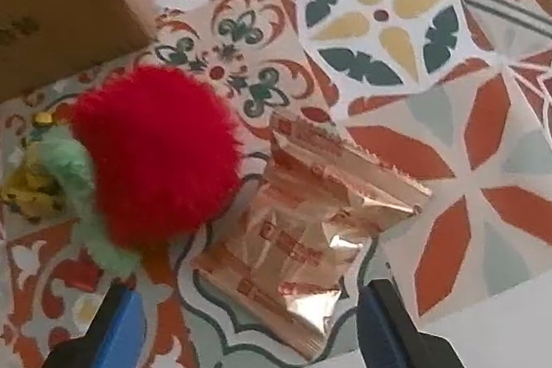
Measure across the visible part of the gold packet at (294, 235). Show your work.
Real size ≈ 8.1 cm
Edge pixels: (244, 306), (358, 147)
Apparent size = √((358 - 244)² + (306 - 147)²) = 196 px
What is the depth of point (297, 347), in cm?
20.0
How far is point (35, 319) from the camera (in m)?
0.233
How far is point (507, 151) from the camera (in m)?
0.210
